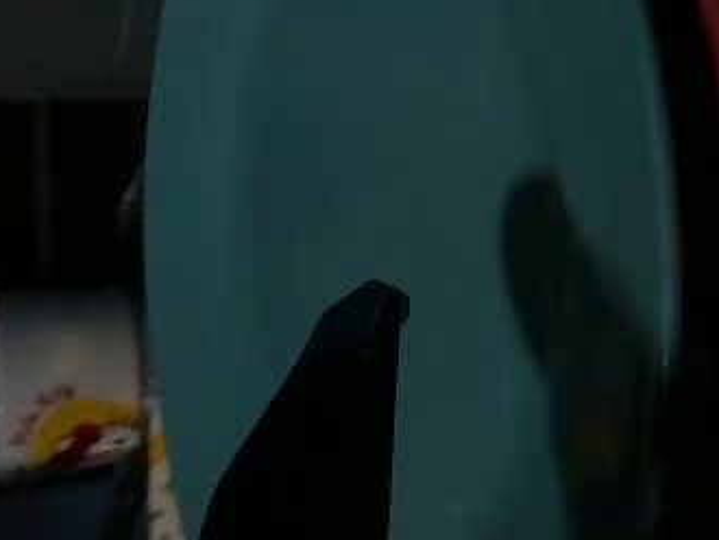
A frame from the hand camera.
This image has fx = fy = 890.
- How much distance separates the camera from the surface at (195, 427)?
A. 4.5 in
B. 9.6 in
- B
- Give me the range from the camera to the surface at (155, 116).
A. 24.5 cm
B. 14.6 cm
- A
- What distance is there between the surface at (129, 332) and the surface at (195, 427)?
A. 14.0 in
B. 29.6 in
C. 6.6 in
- C
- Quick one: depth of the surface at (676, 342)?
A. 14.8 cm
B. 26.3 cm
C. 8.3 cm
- C
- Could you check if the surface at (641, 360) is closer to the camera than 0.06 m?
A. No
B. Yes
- A
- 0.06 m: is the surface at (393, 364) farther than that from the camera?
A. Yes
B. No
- A
